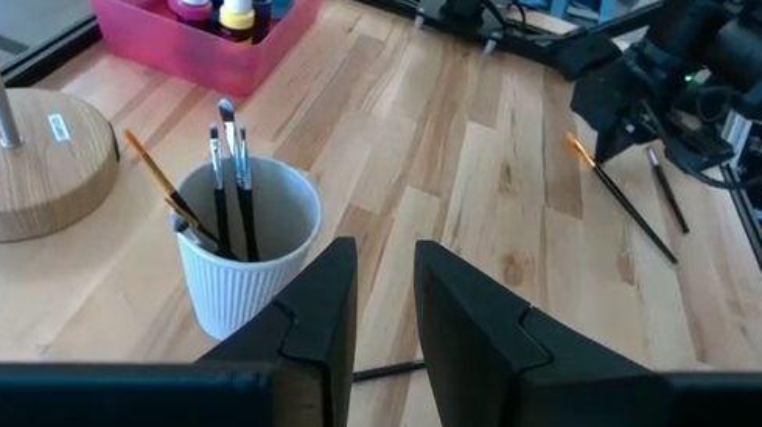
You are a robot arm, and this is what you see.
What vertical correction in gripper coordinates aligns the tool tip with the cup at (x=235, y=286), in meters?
Shift 0.089 m down.
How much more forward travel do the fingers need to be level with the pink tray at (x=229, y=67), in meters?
Looks like 0.411 m.
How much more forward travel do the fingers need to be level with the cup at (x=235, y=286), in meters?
Looks like 0.138 m.
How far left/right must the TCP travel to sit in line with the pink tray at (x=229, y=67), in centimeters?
For the pink tray at (x=229, y=67): 12.2 cm left.
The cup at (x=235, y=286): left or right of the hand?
Left, judging by the image.
